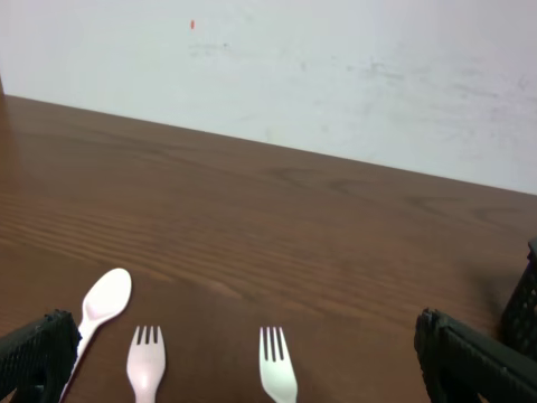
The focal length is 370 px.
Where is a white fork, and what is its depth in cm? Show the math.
Pixel: (279, 381)
Edges: (259, 370), (290, 362)
Apparent span = √((290 - 259)² + (370 - 362)²) = 32 px
Real span ≈ 2.4 cm
Distance = focal length × real span / apparent span = 370 × 2.4 / 32 = 27.8 cm
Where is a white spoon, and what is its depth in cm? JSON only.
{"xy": [104, 302], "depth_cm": 29.2}
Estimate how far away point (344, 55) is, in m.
0.519
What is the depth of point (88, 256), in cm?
34.0
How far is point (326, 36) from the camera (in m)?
0.510
